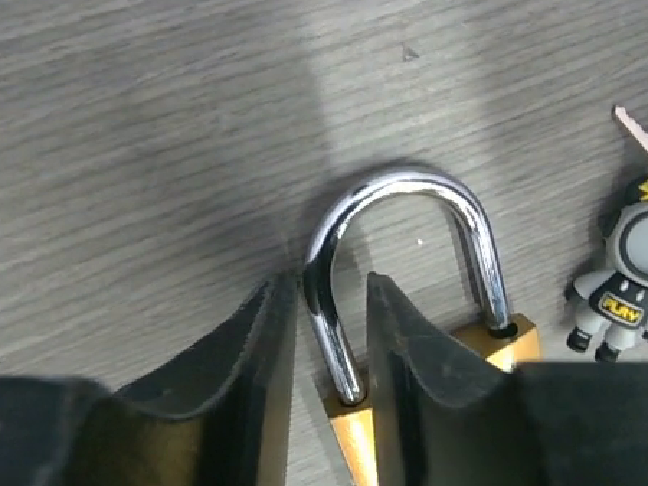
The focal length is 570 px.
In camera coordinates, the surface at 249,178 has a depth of 14.0 centimeters.
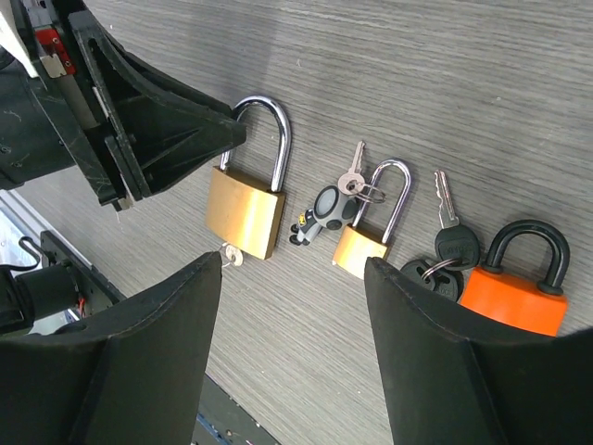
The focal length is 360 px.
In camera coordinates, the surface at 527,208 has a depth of 17.3 centimeters.
